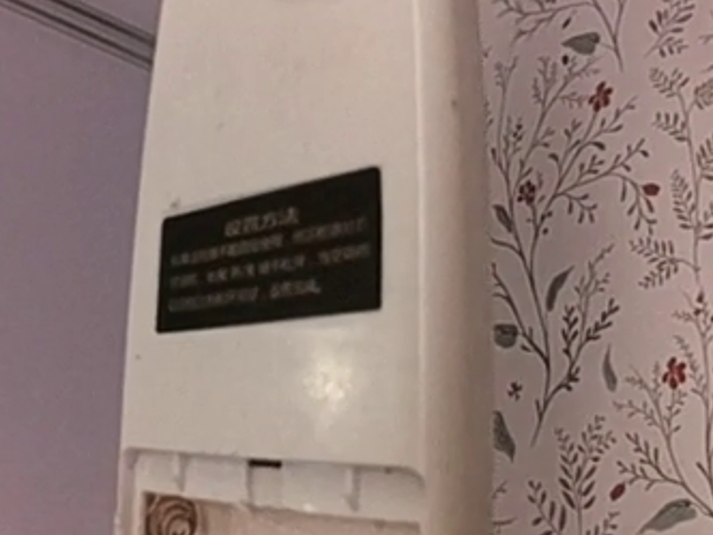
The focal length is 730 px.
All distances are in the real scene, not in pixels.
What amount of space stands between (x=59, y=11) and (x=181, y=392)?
31.88 inches

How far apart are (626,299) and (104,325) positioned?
508mm

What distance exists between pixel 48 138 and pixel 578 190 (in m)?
0.56

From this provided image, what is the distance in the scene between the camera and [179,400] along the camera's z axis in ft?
0.31

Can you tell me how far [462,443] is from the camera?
0.08 m

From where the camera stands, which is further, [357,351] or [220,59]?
[220,59]

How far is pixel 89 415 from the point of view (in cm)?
64.6

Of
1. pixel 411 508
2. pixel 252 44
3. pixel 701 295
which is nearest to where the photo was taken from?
pixel 411 508

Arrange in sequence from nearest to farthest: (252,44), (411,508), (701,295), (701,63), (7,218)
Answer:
(411,508) < (252,44) < (701,295) < (701,63) < (7,218)

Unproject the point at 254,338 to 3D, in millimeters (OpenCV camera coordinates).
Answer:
(-13, 9, 90)

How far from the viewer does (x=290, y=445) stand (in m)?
0.09

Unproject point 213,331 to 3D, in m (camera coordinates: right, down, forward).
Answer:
(-0.019, 0.008, 0.094)

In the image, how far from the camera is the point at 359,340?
0.08 meters

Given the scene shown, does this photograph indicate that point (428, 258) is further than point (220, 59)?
No

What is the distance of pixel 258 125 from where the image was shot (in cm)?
9.6

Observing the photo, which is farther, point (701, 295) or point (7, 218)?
point (7, 218)

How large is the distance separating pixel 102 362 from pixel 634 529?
1.714ft

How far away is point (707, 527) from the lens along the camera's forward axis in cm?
28.2

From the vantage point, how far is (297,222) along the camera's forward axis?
3.53 inches

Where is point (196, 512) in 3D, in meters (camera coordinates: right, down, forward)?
(-0.022, 0.035, 0.098)

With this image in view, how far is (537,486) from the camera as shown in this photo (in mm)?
368

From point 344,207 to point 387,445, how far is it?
28 millimetres

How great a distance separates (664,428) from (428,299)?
285mm
